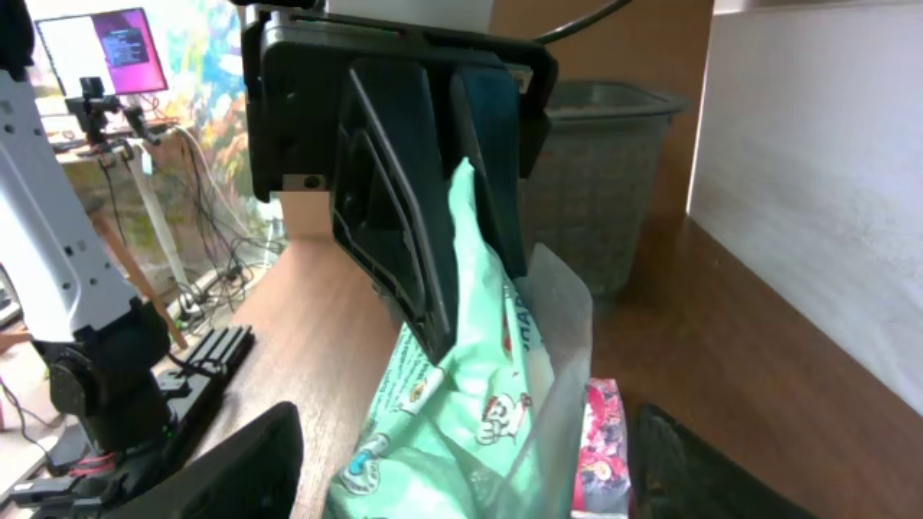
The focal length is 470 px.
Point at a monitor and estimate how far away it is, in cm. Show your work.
Location: (97, 43)
Edges: (51, 61), (154, 48)
Apparent size = sqrt((154 - 51)**2 + (61 - 48)**2) = 104 px
True size ~ 46.3 cm
Depth = focal length * true size / apparent size = 470 * 46.3 / 104 = 209.2 cm
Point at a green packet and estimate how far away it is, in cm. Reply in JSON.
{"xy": [450, 418], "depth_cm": 9.0}
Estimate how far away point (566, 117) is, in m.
0.48
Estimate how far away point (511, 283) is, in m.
0.11
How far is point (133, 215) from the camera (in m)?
2.05
